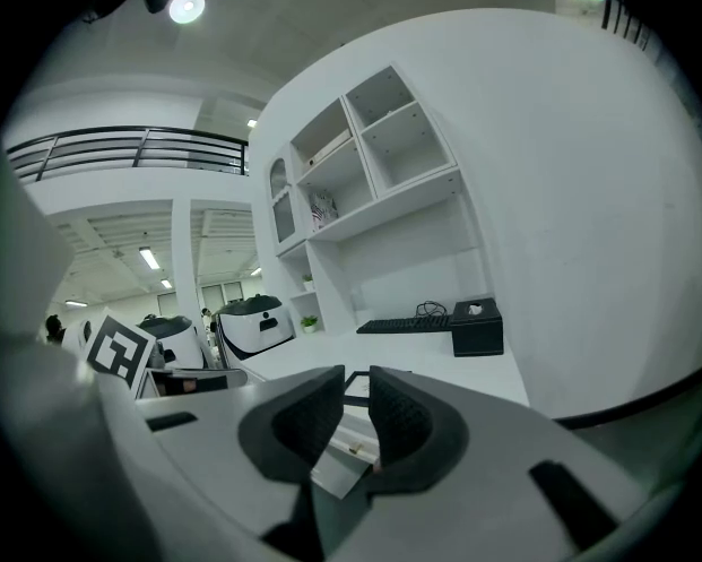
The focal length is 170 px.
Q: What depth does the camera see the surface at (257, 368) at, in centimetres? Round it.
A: 60
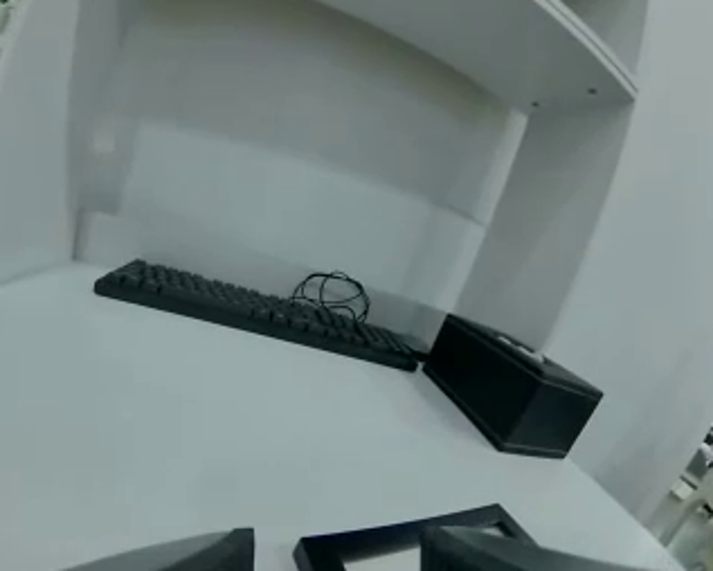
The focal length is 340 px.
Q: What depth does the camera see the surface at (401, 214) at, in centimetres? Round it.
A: 65
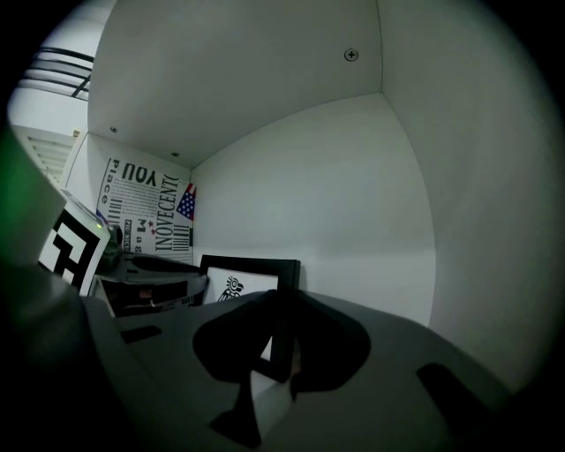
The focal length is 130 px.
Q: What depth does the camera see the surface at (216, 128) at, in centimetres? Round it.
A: 16
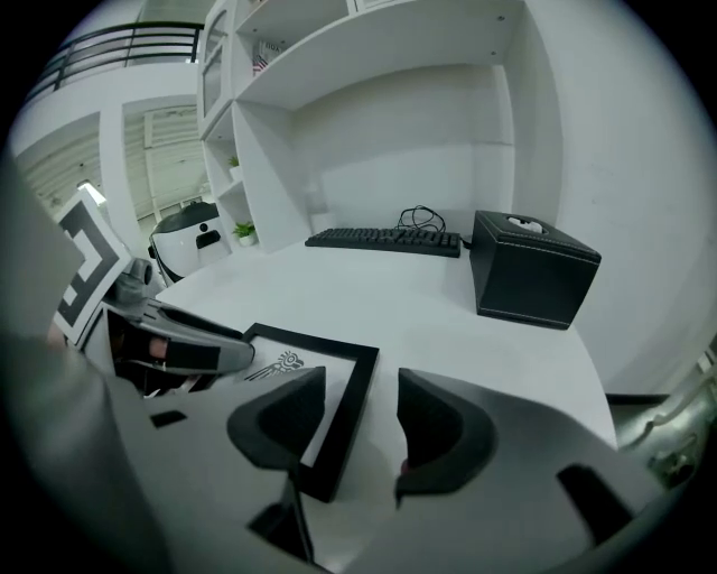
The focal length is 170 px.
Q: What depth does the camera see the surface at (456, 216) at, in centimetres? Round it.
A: 42
